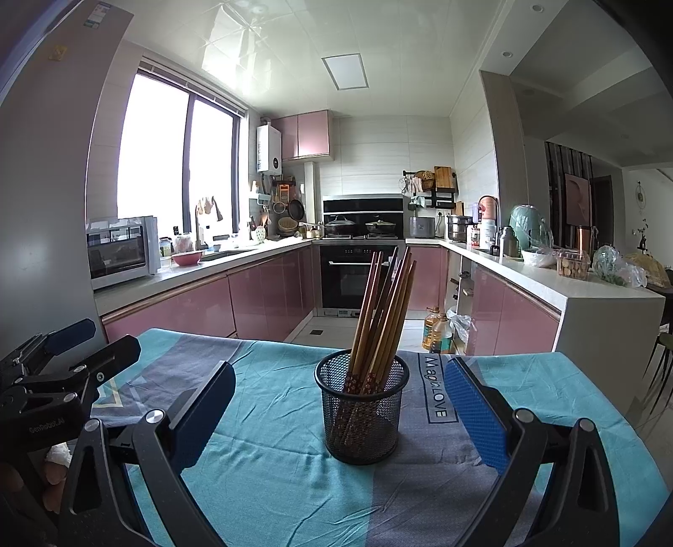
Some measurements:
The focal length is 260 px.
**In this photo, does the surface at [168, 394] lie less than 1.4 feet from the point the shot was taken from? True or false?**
True.

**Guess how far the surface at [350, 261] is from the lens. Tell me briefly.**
Roughly 7.7 feet.

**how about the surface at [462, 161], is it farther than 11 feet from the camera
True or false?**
False.

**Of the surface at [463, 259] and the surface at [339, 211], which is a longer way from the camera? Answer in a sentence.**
The surface at [339, 211] is deeper.

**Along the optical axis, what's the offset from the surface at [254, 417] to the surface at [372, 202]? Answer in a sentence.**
The surface at [372, 202] sits 7.4 feet further back.

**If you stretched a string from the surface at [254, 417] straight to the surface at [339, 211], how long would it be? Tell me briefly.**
Just about 8.4 feet.

